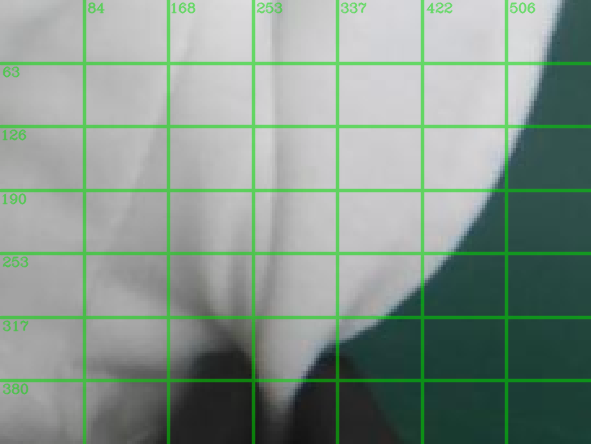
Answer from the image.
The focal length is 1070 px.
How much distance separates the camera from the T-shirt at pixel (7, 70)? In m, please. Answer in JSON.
{"result_m": 0.121}

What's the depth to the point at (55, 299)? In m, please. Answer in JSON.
{"result_m": 0.129}

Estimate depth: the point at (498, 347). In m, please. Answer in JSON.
{"result_m": 0.162}

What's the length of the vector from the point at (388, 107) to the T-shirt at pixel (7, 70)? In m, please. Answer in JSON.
{"result_m": 0.044}

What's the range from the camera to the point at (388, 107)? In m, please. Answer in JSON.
{"result_m": 0.122}

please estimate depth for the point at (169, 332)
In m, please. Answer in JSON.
{"result_m": 0.128}

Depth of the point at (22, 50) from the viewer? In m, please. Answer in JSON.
{"result_m": 0.120}

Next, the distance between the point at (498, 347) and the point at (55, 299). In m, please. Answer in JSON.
{"result_m": 0.069}

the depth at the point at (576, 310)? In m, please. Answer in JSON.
{"result_m": 0.159}

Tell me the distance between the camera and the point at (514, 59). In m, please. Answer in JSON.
{"result_m": 0.126}

